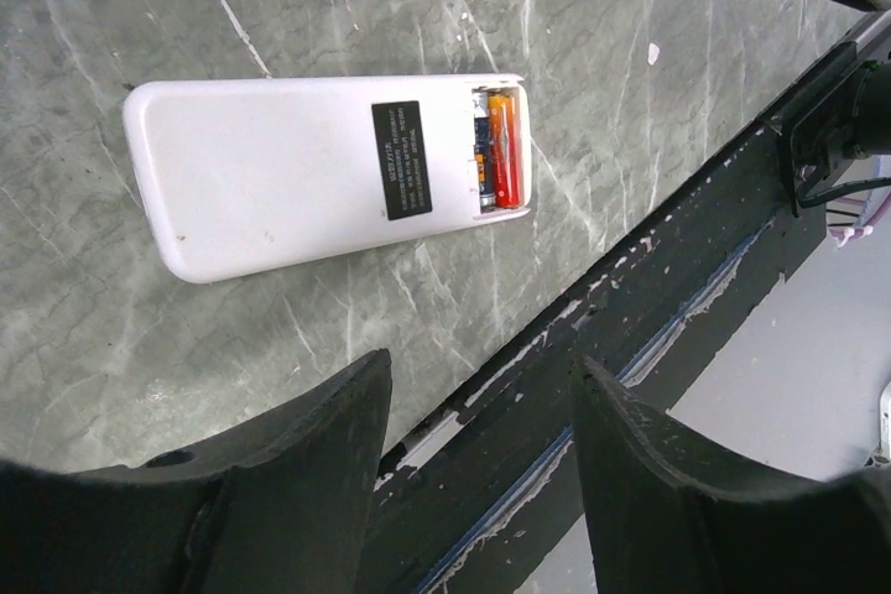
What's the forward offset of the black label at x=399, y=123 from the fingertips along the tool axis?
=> Estimated 3 inches.
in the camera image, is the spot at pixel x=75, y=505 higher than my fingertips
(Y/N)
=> N.
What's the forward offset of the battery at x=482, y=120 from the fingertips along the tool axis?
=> Estimated 4 inches.
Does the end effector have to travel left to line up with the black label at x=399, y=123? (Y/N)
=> Y
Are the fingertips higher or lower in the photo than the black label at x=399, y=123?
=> In the photo, the fingertips appear lower than the black label at x=399, y=123.
